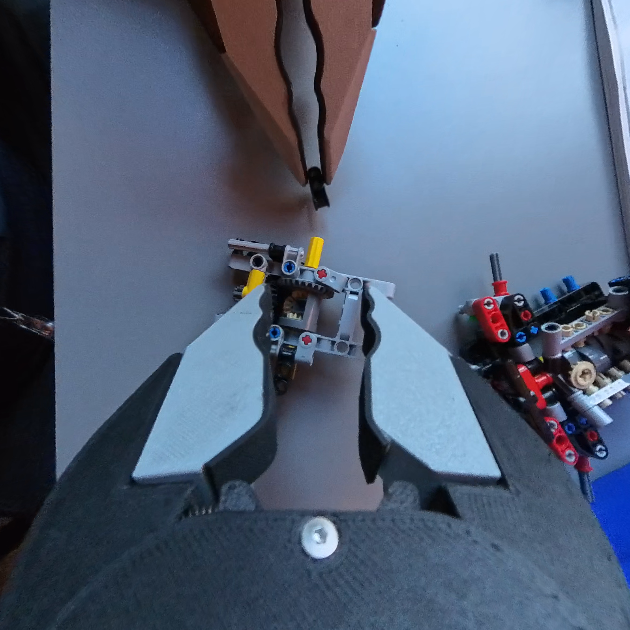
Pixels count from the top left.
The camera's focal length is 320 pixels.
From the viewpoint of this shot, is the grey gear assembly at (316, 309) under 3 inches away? nope
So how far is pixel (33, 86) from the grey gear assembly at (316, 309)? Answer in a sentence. The vector from pixel (33, 86) to the grey gear assembly at (316, 309) has a length of 13.0 inches.
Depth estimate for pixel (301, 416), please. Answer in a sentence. Seen from the camera, pixel (301, 416) lies at a depth of 6.7 inches.
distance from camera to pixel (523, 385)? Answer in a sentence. Relative to the camera, pixel (523, 385) sits at a depth of 5.6 inches.
